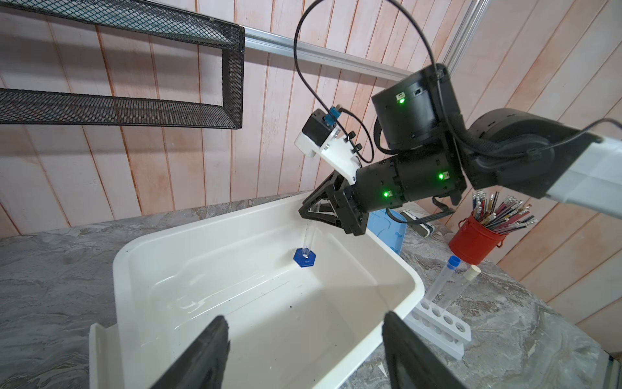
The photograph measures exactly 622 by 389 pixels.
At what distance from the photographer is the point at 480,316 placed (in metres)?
0.50

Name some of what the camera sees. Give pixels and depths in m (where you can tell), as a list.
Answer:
- blue-capped tube (444, 279): 0.384 m
- white-capped tube (466, 283)
- small blue-based cylinder (305, 258): 0.416 m

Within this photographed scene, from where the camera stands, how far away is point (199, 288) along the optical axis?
0.34m

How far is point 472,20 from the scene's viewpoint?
0.67 metres

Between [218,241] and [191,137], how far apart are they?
27.2 cm

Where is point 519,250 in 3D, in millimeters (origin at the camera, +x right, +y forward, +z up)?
(659, 667, -141)

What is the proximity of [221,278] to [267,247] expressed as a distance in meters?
0.09

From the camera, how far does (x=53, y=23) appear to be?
30.9 cm

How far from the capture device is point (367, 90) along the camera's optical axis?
2.187 ft

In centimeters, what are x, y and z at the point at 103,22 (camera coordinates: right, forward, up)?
(-22.6, 24.5, 18.8)

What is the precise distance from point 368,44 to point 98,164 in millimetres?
675

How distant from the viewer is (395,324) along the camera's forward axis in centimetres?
8.3

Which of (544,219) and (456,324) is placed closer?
(456,324)

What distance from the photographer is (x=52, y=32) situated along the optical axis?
1.027 feet

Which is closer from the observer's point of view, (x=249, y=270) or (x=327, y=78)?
(x=249, y=270)

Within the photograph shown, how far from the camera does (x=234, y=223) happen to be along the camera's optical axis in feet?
1.08

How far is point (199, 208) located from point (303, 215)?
0.35 m

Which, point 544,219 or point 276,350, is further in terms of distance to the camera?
point 544,219
